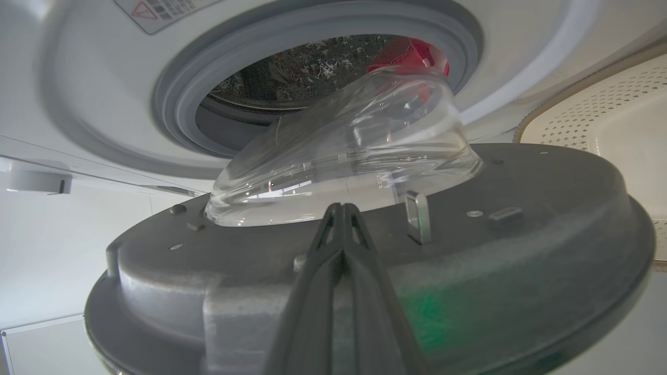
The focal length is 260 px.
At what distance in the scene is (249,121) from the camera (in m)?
0.364

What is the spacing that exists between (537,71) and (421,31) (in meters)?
0.166

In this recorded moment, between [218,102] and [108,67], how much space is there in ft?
0.566

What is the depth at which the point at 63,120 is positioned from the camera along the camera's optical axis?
187mm

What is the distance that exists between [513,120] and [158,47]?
0.440m

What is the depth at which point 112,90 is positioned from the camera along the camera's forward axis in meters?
0.175

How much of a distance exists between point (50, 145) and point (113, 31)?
159 millimetres

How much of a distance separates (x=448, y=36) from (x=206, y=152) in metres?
0.295

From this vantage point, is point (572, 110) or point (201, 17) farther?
point (572, 110)

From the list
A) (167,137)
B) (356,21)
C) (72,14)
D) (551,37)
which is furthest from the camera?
(167,137)

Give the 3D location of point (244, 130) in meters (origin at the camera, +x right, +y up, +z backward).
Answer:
(-0.124, 0.107, -0.358)

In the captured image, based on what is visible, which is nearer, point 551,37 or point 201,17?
point 201,17

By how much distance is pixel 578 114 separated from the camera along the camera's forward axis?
1.028 feet

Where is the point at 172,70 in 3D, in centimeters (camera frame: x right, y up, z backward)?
(-10.8, 9.2, -16.9)

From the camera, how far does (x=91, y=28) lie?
12.3cm

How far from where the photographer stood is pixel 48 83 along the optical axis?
152 mm

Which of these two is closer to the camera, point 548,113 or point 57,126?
point 57,126

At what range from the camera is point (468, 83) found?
0.277m

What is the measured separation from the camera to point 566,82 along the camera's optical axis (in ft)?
0.845

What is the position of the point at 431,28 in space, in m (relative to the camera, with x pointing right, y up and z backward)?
(0.070, 0.127, -0.178)

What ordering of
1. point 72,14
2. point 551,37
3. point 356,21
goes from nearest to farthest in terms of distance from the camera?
1. point 72,14
2. point 356,21
3. point 551,37

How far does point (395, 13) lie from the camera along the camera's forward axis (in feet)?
0.522

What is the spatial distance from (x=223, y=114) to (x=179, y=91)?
0.477ft
